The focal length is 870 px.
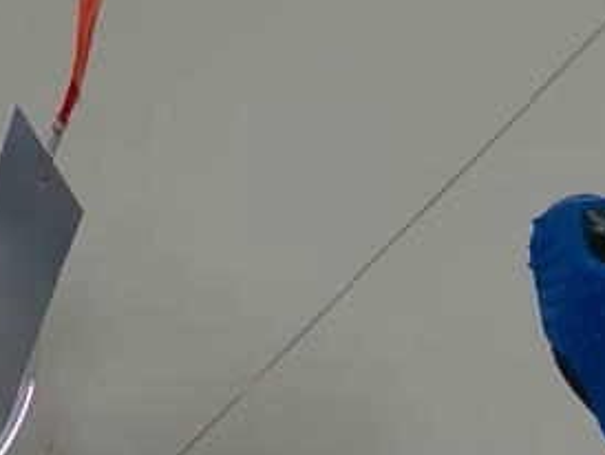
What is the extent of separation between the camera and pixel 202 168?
353mm

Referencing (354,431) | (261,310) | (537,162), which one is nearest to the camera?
(354,431)

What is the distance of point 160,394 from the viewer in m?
0.29

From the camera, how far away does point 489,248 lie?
1.044 feet

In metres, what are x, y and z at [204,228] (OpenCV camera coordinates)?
(-0.038, 0.000, 0.335)

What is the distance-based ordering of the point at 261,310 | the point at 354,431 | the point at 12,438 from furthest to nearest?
the point at 261,310 > the point at 354,431 > the point at 12,438

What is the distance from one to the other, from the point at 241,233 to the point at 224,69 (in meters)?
0.09

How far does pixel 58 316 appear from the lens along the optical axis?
1.032 ft

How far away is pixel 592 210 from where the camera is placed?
0.11 metres

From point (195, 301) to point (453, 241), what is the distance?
97 millimetres

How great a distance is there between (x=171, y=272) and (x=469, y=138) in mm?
130

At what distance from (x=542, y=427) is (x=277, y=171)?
14.1 cm

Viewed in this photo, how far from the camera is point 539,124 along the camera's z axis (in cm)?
35.2

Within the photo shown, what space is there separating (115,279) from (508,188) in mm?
153

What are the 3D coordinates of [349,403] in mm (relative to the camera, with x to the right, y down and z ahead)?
(15, 57, 286)

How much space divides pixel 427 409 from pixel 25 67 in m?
0.24

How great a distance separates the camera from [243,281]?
12.51 inches

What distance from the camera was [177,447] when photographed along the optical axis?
0.921 feet

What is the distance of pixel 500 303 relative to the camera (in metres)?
0.30

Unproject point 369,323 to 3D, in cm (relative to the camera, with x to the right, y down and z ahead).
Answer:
(2.3, 3.3, 30.3)

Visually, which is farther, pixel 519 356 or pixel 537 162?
pixel 537 162

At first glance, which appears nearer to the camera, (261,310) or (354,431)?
(354,431)
